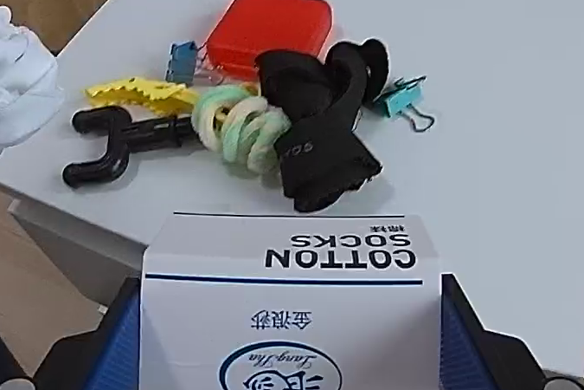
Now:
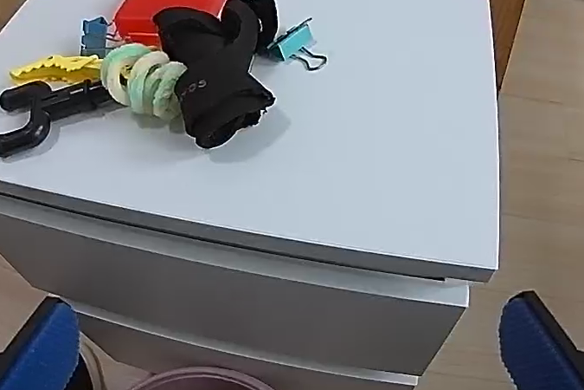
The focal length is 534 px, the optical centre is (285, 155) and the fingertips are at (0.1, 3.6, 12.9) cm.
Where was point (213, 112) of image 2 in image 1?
[319, 181]
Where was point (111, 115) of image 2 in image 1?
[196, 156]
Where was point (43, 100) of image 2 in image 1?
[123, 131]
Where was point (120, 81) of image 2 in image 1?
[213, 125]
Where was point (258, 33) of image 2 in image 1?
[365, 84]
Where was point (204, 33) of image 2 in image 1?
[310, 82]
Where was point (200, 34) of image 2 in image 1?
[305, 83]
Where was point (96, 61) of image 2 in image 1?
[184, 92]
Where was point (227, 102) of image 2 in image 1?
[335, 172]
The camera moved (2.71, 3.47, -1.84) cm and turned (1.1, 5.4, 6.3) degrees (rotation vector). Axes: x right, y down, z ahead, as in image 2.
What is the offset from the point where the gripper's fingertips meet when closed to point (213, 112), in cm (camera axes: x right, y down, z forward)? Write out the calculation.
Same point in image 1: (319, 181)
Lens distortion: small
Corrected for the turn = (319, 181) rotated by (-1.1, -5.4, -6.3) degrees = (272, 190)
Parallax in y = 190 - 112 = 78 px
Pixels from centre = 190 - 155 = 35 px
Depth = (focal length × move down - pixels from centre × move ahead) / parallax = (534 × 3.47 - 35 × (-1.84)) / 78 = (1852.98 - (-64.4)) / 78 = 1917.38 / 78 = 24.6 cm
Right of the camera = (x - centre x) × depth / focal length = (213 - 285) × 24.6 / 534 = -3.3 cm
Down from the camera = (y - centre y) × depth / focal length = (112 - 155) × 24.6 / 534 = -2.0 cm
From the fingertips = (right, down, depth) - fingertips = (-3.3, -2.0, 24.6) - (0.1, 3.6, 12.9) = (-3.4, -5.6, 11.7) cm
Between the fingers? no
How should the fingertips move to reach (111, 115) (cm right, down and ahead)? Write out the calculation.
Same point in image 1: (196, 156)
Lens distortion: small
Corrected for the turn = (196, 156) rotated by (-1.1, -5.4, -6.3) degrees = (145, 179)
Parallax in y = 179 - 115 = 64 px
Pixels from centre = 179 - 155 = 24 px
Depth = (focal length × move down - pixels from centre × move ahead) / parallax = (534 × 3.47 - 24 × (-1.84)) / 64 = (1852.98 - (-44.16)) / 64 = 1897.14 / 64 = 29.6 cm
Right of the camera ≈ -10.0 cm
Down from the camera ≈ -2.3 cm
From the fingertips = (right, down, depth) - fingertips = (-10.0, -2.3, 29.6) - (0.1, 3.6, 12.9) = (-10.1, -5.9, 16.7) cm
Between the fingers? no
